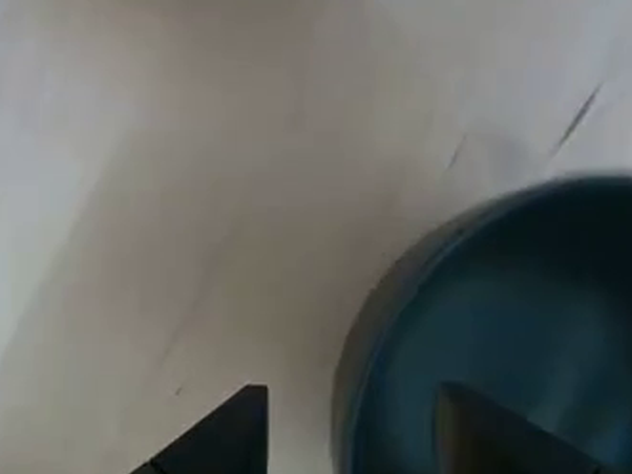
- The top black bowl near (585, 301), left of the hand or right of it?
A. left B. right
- B.
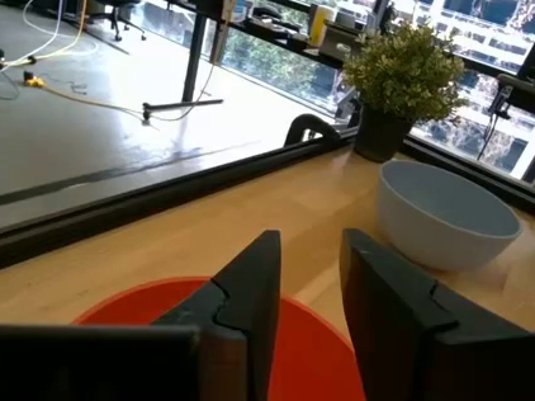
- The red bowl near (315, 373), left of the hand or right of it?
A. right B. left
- A.
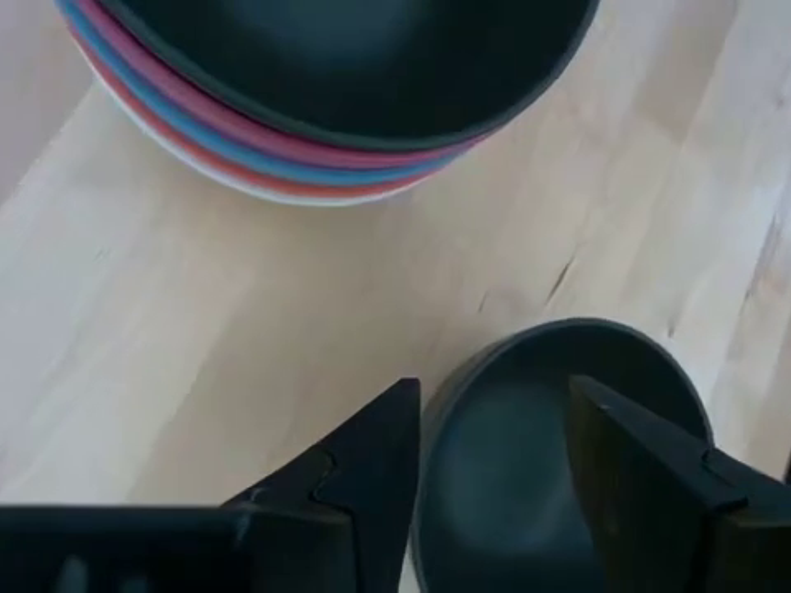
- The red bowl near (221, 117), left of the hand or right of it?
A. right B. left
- B.
